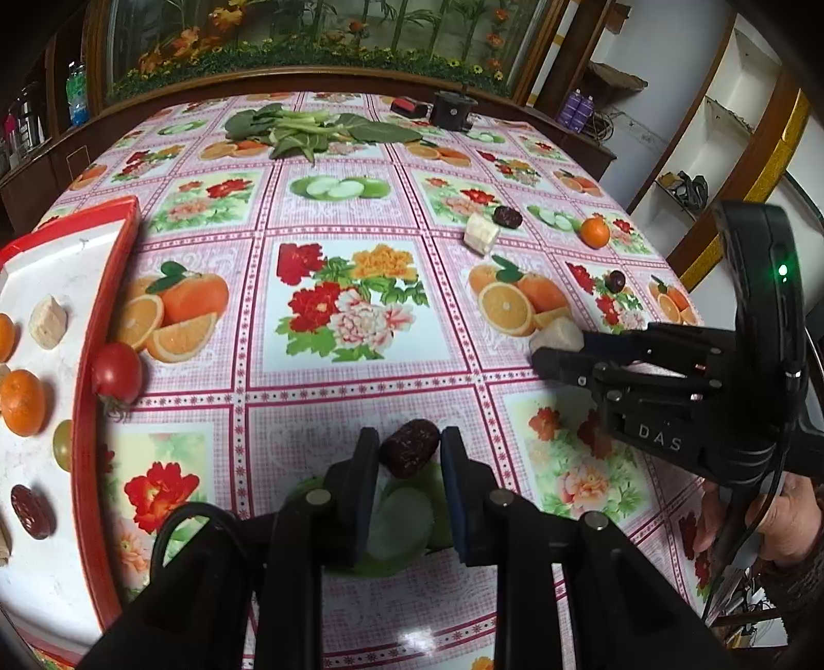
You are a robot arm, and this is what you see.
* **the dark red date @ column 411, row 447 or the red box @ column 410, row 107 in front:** the dark red date
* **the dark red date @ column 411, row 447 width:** 18 mm
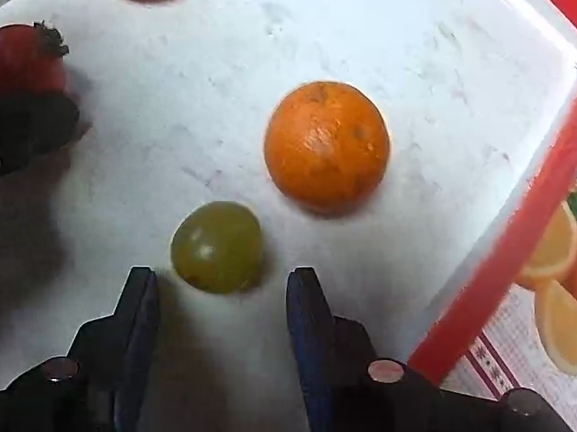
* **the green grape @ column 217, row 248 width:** 25 mm
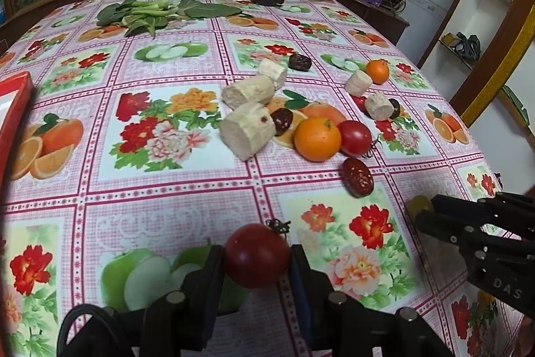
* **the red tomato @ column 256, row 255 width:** 31 mm
